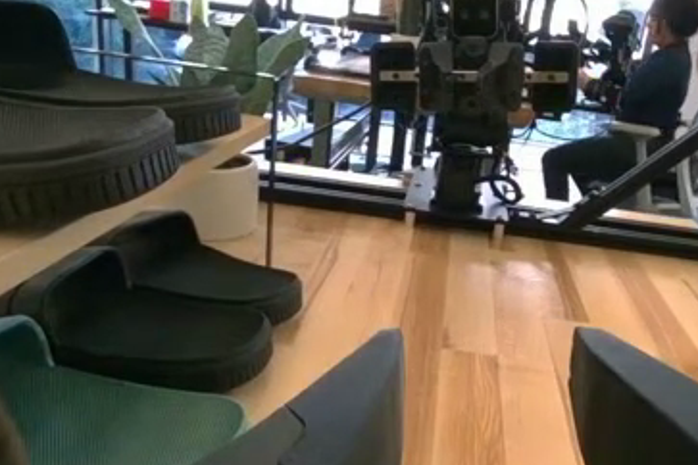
For alignment with the black slide located at (22, 68), what lateral step should the arm take?
A) 25 centimeters to the right
B) 25 centimeters to the left
Answer: B
For the black slide located at (22, 68), give the up-or-down offset from the gripper's boresight in the wrist image.
A) 3 centimeters up
B) 3 centimeters down
Answer: A
how far ahead along the gripper direction is the black slide located at (22, 68)
A) 28 centimeters
B) 19 centimeters
C) 8 centimeters
D) 12 centimeters
Answer: A
